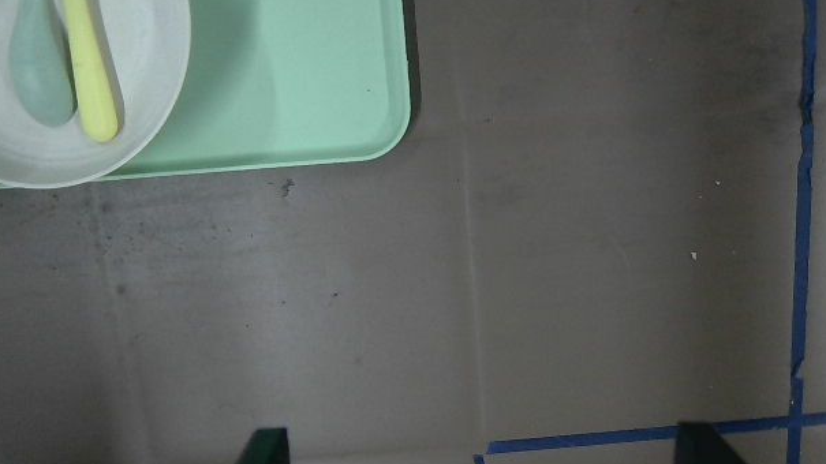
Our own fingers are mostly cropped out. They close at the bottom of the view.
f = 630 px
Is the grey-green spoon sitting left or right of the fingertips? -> left
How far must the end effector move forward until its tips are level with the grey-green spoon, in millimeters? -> about 260 millimeters
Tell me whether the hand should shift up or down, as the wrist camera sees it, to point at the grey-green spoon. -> up
